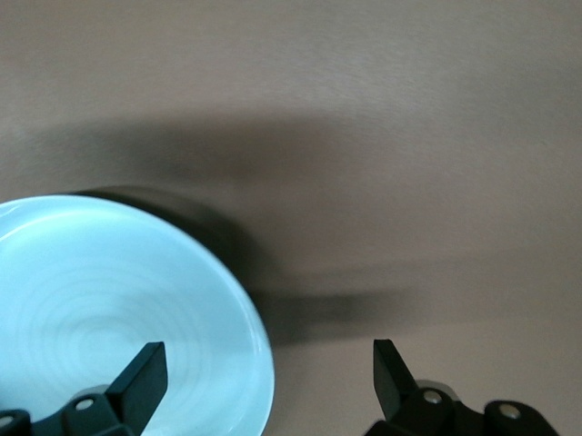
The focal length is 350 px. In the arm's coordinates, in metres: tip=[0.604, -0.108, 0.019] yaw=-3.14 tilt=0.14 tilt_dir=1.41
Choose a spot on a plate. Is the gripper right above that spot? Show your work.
Plate: pixel (100, 318)
Spot straight below the gripper: (273, 318)
Gap right in the picture ≈ -0.094 m
Gap up in the picture ≈ 0.000 m
Picture right, in the arm's axes = (cos(yaw), sin(yaw)) = (cos(-3.14), sin(-3.14)) = (-1.000, -0.002)
Picture up, in the arm's axes = (-sin(yaw), cos(yaw)) = (0.002, -1.000)
Move = gap right × picture right + gap up × picture up = -0.094 × (-1.000, -0.002) + 0.000 × (0.002, -1.000) = (0.094, 0.000) m
Goal = tip + move = (0.604, -0.108) + (0.094, 0.000) = (0.698, -0.108) m
Length of the move = √(0.094² + 0.000²) = 0.094 m
Lined up (within 0.02 m)? 0.094 ≥ 0.02, so no
